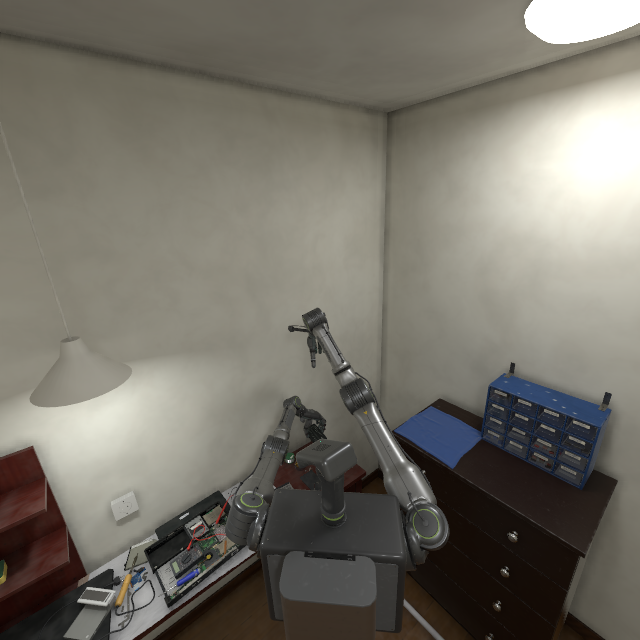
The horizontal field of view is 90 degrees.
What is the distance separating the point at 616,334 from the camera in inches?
47.35

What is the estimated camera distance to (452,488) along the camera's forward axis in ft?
4.65

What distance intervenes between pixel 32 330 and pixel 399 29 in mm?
1412

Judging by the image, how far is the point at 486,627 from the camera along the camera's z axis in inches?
57.47

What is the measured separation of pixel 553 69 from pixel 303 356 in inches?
61.63

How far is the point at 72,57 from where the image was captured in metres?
0.92

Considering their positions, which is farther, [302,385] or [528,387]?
[302,385]

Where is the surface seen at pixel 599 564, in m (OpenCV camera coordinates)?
(1.258, 1.101, 1.443)

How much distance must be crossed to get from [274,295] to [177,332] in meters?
0.47

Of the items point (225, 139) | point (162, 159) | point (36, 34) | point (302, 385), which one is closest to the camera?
point (36, 34)

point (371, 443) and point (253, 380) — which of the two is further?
point (253, 380)

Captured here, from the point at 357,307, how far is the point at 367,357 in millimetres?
378

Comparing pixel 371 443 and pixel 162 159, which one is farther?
pixel 162 159

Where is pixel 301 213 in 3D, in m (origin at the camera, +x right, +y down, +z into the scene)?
(-0.088, -0.508, 1.528)

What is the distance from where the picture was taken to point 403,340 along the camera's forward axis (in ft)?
6.61

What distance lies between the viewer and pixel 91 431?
118.2 centimetres

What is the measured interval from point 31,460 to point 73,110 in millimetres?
1108

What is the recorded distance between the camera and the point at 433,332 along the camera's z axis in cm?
182.9

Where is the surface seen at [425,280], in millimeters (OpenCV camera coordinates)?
(588, -220, 1787)

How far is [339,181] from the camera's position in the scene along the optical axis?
5.332ft

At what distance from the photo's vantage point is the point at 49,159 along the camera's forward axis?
0.94 meters

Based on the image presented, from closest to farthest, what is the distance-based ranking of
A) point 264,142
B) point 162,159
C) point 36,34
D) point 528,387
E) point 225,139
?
1. point 36,34
2. point 162,159
3. point 225,139
4. point 264,142
5. point 528,387

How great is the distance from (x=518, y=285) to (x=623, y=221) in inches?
15.83
